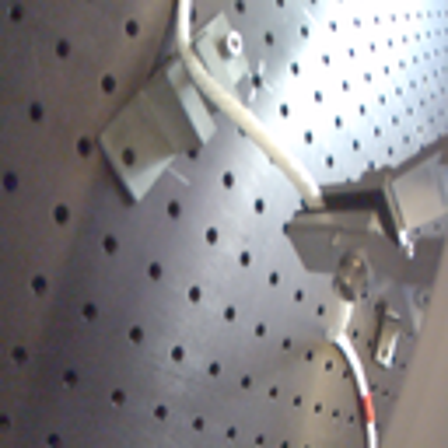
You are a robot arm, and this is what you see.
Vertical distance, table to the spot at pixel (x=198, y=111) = 1 inch
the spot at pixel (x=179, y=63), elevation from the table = 1 inch
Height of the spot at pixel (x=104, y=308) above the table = 0 inches
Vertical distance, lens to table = 6 inches
